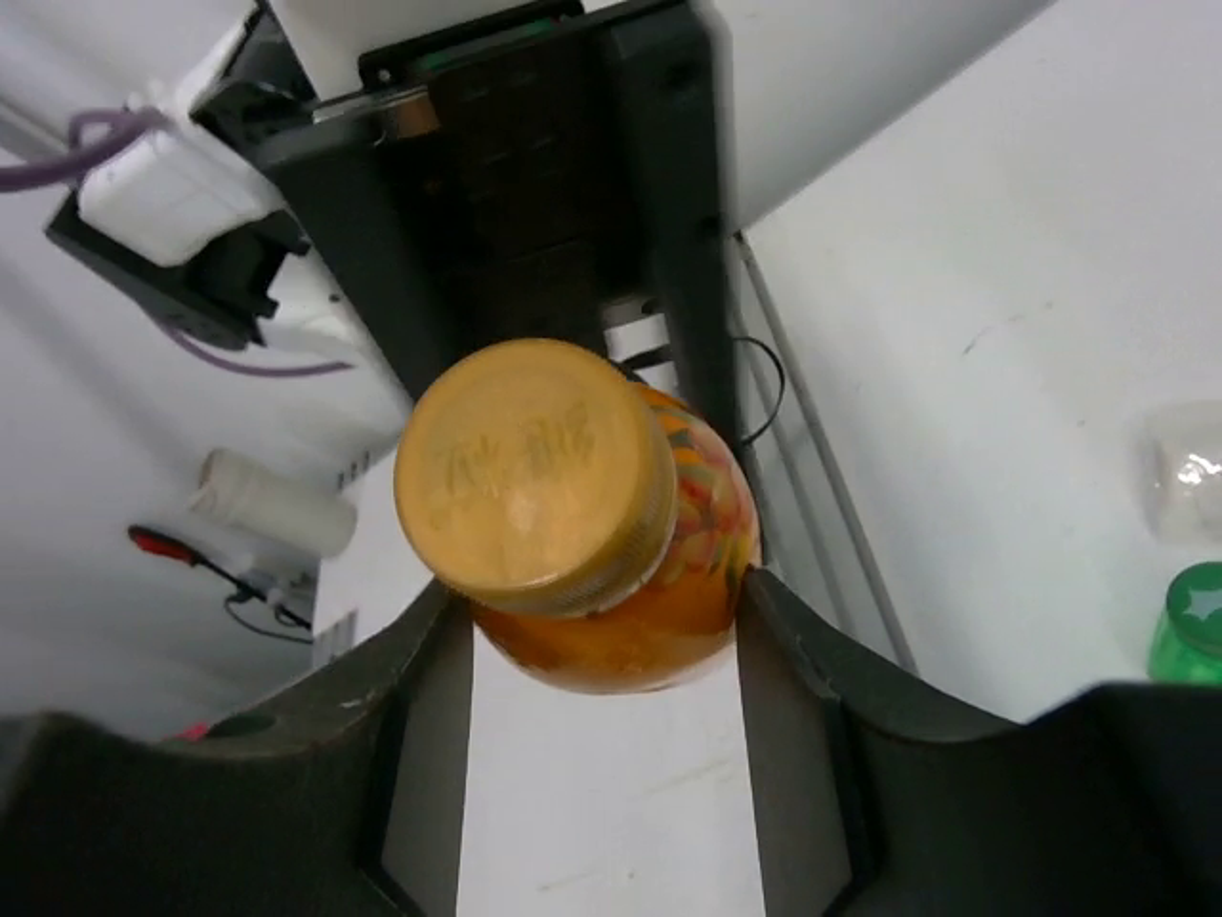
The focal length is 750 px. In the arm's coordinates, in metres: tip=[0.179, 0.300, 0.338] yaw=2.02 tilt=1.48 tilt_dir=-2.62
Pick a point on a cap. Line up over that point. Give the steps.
Cap: at (537, 476)
Spot straight below the gripper: (1060, 819)
Gap right in the image ≈ 0.023 m, after correcting for the viewing angle (in raw pixels, the point is left of the landing spot)
Gap up in the image ≈ -0.008 m, after correcting for the viewing angle (in raw pixels, the point is above the landing spot)
Image right, in the arm's axes = (cos(yaw), sin(yaw)) = (cos(2.02), sin(2.02)) = (-0.434, 0.901)
Image up, in the arm's axes = (-sin(yaw), cos(yaw)) = (-0.901, -0.434)
Move = gap right · image right + gap up · image up = 0.023 · (-0.434, 0.901) + (-0.008) · (-0.901, -0.434) = (-0.003, 0.024) m
New position = tip + move = (0.179, 0.300) + (-0.003, 0.024) = (0.176, 0.324) m
Distance to move = √((-0.003)² + 0.024²) = 0.024 m
Lined up before the move (within 0.02 m)? 0.024 ≥ 0.02, so no
